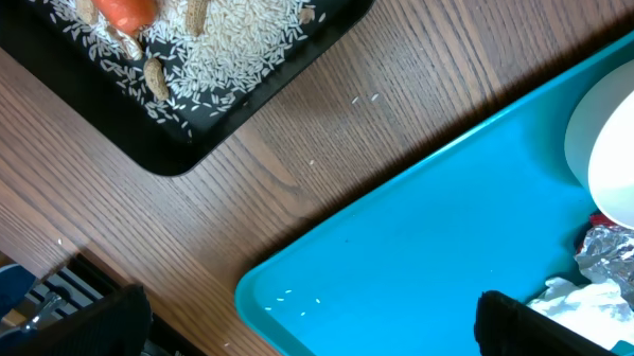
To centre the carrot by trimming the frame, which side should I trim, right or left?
Right.
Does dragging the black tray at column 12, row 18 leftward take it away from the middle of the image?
Yes.
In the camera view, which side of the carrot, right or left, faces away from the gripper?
Left.
